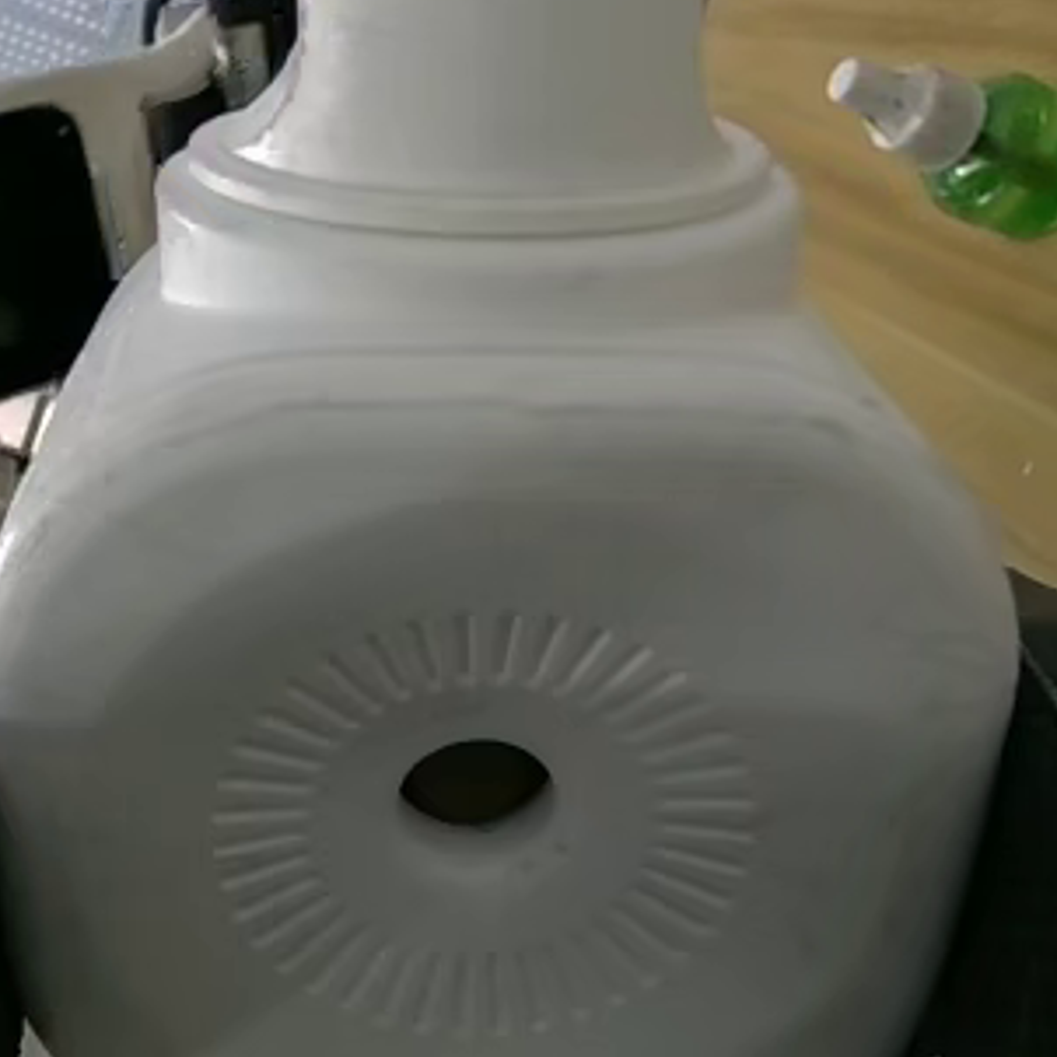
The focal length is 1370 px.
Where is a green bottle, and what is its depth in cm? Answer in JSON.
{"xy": [1009, 152], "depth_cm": 40.0}
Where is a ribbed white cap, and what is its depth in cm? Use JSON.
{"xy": [925, 113], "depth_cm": 39.3}
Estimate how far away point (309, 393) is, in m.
0.067
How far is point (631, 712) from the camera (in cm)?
7.2
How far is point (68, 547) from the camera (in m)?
0.068
